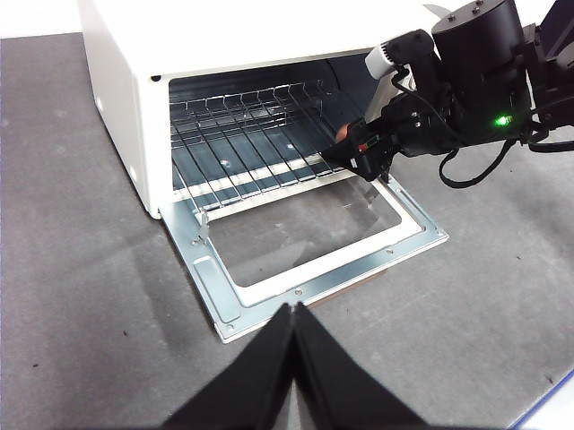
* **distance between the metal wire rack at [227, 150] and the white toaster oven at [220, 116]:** 2.4 in
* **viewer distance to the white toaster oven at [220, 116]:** 22.0 in
